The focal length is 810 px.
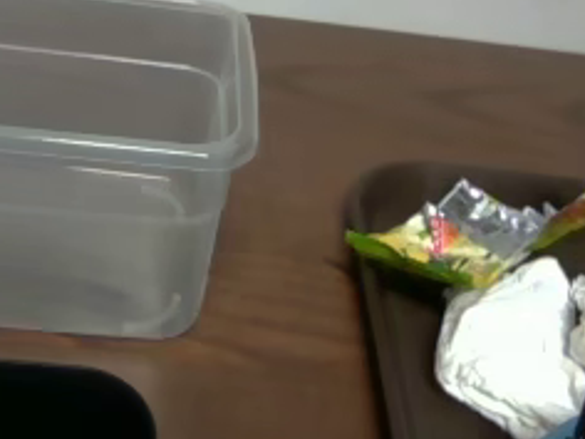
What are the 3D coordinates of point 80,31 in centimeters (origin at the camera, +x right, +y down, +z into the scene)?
(-9.9, -8.8, 36.2)

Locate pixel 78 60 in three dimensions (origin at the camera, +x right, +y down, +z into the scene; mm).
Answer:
(-102, -75, 369)

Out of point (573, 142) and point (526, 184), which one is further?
point (573, 142)

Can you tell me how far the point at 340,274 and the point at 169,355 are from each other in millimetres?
97

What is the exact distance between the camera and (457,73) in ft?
1.910

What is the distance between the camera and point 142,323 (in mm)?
318

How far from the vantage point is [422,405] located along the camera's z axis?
1.062 ft

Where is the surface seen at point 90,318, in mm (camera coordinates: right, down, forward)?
(-80, 39, 314)

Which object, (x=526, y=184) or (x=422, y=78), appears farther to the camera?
(x=422, y=78)

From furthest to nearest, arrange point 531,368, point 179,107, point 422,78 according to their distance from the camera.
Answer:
point 422,78 → point 179,107 → point 531,368

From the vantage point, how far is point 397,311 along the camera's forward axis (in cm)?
36.2

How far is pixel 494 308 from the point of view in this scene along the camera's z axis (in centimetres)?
33.7

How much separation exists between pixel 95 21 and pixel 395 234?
0.170 m

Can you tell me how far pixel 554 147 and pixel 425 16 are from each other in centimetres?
16.1

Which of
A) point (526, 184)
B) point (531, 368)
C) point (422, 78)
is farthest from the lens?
point (422, 78)

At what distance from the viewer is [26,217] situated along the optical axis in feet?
0.900

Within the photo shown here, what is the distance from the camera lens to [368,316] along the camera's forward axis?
36.1 cm

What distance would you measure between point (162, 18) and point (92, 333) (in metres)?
0.145

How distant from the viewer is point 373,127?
0.499 m

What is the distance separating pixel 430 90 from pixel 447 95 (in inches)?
0.47

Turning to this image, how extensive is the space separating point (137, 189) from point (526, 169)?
11.46 inches

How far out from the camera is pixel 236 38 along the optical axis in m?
0.336
